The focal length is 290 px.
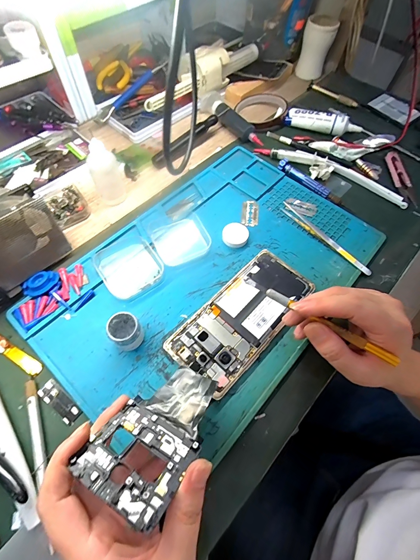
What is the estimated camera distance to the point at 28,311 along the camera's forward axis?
11.45 inches

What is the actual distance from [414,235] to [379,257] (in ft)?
0.215

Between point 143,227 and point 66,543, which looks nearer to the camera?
point 66,543

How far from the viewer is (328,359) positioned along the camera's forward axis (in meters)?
0.237

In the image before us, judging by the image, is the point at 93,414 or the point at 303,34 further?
the point at 303,34

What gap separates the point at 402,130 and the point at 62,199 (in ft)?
1.731

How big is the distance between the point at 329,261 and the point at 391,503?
0.884 ft

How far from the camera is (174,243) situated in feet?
1.125

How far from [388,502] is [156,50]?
69.4cm

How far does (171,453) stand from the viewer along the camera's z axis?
19.3cm

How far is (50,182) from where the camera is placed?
386 mm

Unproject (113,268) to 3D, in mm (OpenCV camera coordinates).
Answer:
(-108, -13, 320)

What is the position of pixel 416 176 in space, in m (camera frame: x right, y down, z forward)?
(0.295, -0.148, 0.408)

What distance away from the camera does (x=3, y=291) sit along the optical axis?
29.0 cm

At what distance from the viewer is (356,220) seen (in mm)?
370

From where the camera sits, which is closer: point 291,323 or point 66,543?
point 66,543

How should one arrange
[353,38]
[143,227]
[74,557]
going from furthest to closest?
1. [353,38]
2. [143,227]
3. [74,557]

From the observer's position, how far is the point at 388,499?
1.017 ft

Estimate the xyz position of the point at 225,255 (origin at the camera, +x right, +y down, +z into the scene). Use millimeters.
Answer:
(19, -29, 341)

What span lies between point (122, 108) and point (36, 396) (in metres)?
0.442

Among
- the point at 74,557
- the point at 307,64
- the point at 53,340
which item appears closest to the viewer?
the point at 74,557

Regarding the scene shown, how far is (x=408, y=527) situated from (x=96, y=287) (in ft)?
1.313

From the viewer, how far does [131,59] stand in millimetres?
507
